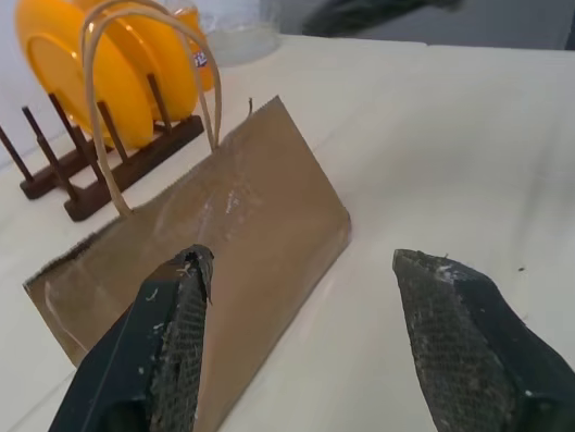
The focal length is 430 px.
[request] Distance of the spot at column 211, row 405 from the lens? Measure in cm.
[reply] 24.4 centimeters
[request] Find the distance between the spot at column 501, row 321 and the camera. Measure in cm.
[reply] 6.9 centimeters
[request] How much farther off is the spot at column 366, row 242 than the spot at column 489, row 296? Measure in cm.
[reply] 28.1 centimeters
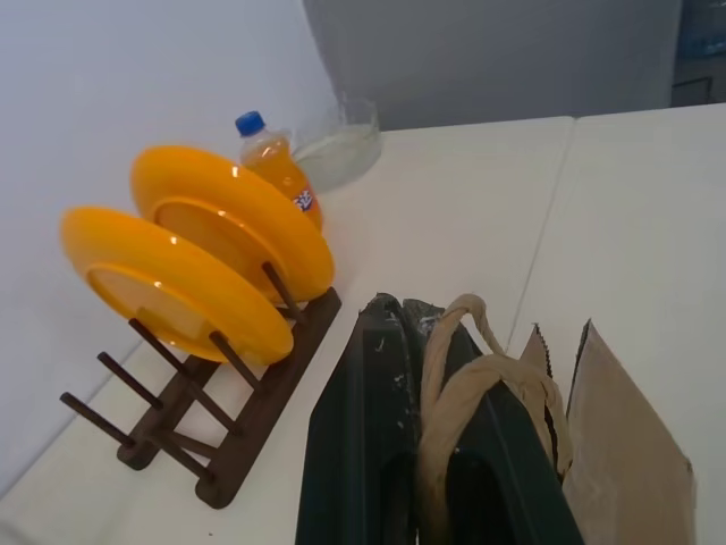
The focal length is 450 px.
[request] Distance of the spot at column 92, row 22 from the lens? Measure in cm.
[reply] 43.4 centimeters
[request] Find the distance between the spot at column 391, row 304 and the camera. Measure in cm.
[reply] 8.4 centimeters
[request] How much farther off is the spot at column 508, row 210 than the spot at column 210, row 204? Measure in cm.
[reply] 13.3 centimeters
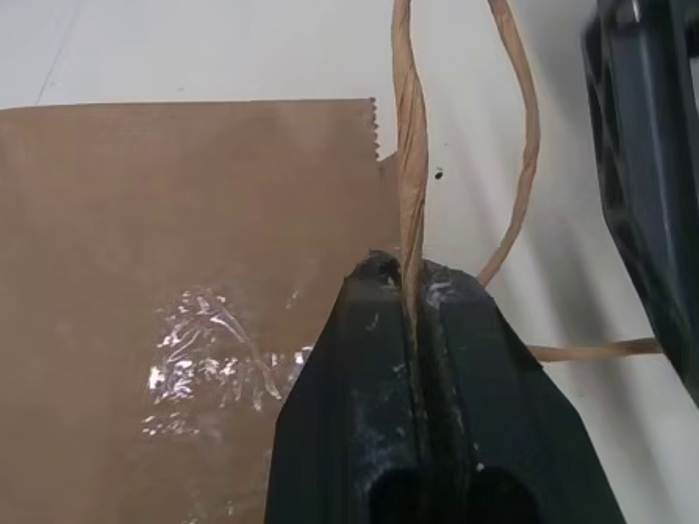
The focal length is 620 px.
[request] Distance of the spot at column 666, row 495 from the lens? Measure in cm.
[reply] 14.8 centimeters
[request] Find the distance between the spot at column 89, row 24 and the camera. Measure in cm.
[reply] 39.3 centimeters
